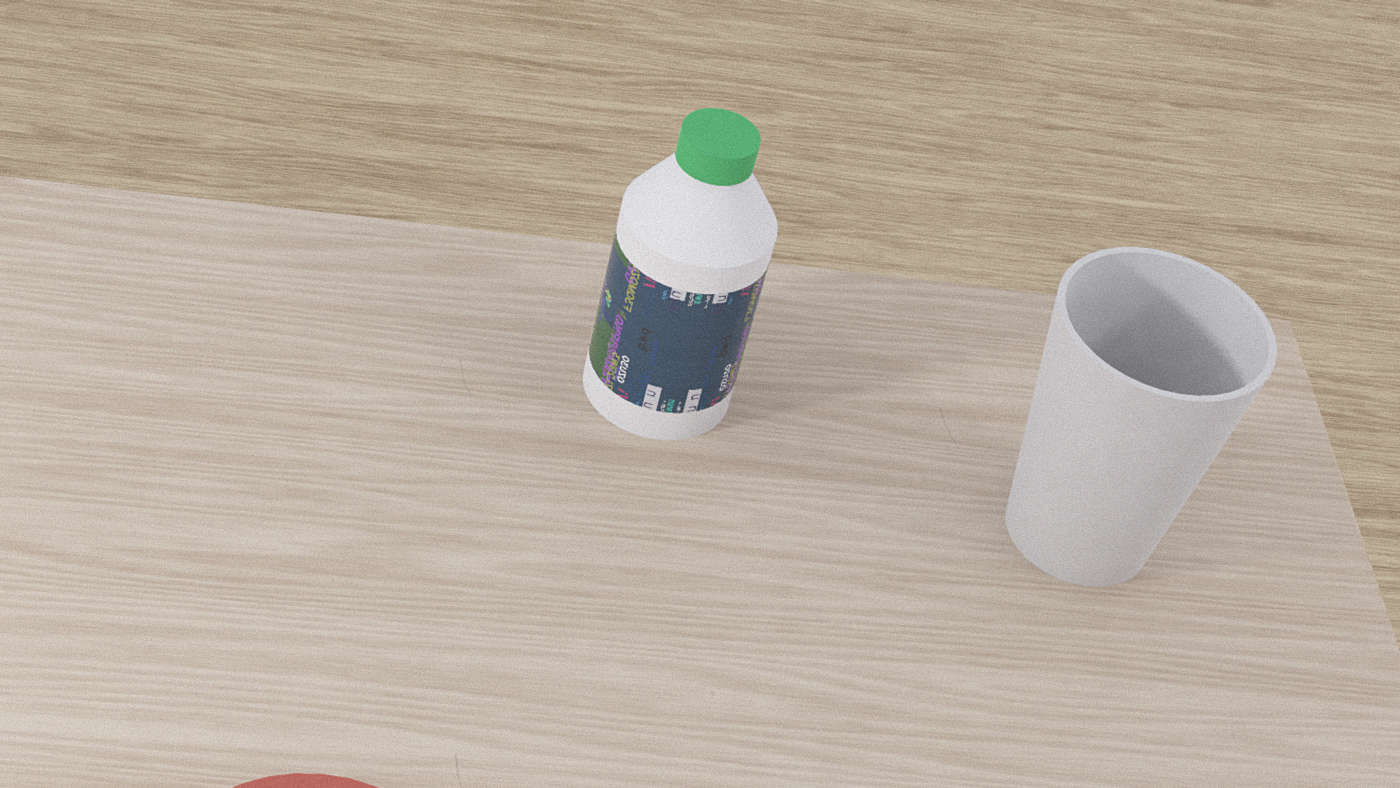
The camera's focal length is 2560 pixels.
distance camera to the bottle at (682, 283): 37.7 inches
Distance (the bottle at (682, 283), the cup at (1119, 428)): 6.7 inches
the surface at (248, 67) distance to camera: 103.9 inches
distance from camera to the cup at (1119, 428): 36.7 inches
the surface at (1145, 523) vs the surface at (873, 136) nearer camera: The surface at (1145, 523)
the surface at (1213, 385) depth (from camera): 38.7 inches
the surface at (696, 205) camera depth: 37.3 inches
